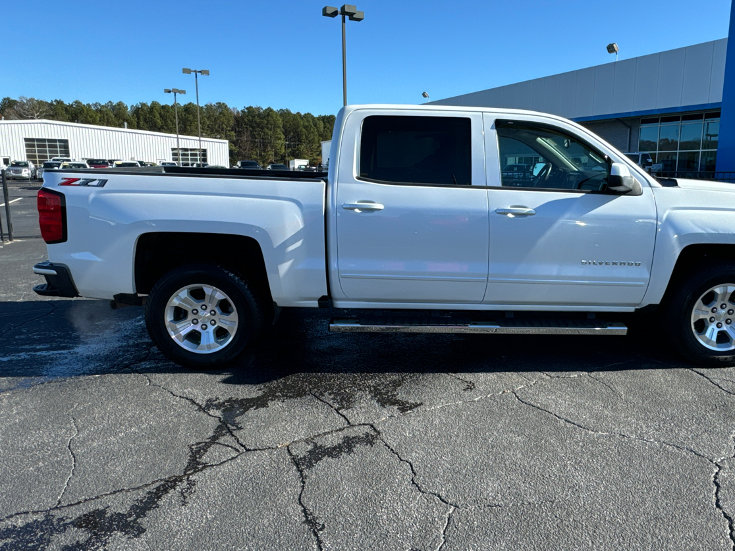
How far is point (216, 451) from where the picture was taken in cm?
337

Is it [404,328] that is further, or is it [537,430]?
[404,328]

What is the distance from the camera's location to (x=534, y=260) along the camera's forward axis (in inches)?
164

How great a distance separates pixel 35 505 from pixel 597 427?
120 inches

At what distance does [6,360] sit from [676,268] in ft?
18.2

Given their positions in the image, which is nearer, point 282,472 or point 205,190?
point 282,472

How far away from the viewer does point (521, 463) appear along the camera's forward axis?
305 centimetres

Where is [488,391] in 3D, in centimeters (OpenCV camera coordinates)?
(88, 84, 402)

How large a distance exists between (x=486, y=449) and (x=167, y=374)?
2.63 metres

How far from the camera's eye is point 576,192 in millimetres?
4119

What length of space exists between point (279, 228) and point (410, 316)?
1.20 metres

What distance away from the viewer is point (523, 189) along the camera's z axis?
164 inches

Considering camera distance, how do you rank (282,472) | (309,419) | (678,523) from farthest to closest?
(309,419), (282,472), (678,523)

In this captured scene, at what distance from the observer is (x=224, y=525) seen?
2692 millimetres

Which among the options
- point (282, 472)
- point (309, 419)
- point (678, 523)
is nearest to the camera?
point (678, 523)

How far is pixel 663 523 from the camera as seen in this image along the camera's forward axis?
2.48 metres

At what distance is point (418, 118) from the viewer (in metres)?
4.38

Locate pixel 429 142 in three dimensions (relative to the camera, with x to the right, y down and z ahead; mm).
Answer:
(497, -1046, 4367)

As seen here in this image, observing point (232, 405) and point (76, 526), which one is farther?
point (232, 405)

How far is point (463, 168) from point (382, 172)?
0.63 m

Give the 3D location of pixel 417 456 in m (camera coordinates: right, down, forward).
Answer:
(0.29, 1.02, 3.18)

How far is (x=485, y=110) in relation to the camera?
4.31m

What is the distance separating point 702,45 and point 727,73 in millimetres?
3899
